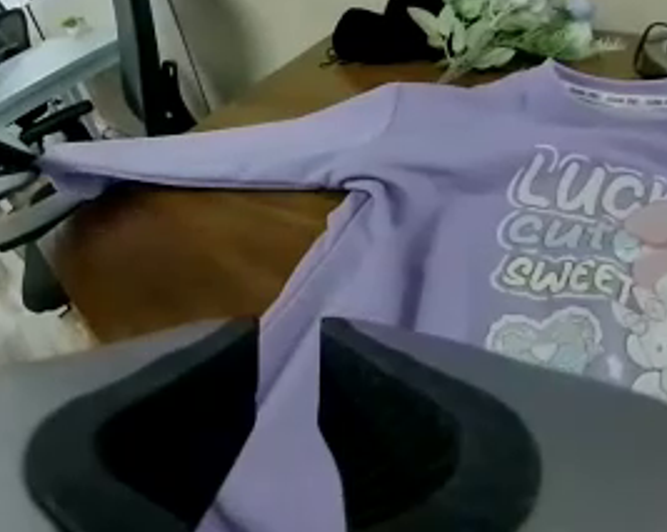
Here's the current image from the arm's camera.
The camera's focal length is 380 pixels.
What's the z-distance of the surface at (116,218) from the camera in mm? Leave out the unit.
327
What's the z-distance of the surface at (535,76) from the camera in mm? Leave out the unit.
290
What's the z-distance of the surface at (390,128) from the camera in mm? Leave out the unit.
290
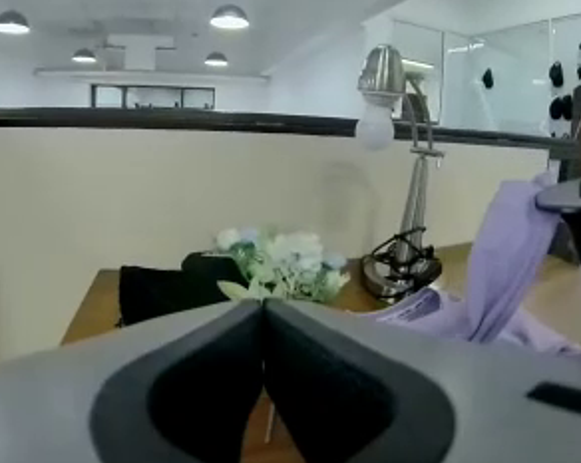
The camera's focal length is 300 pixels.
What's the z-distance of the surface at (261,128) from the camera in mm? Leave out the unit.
505
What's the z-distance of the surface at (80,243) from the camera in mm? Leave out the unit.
465
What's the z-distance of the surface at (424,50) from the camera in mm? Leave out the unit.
3299
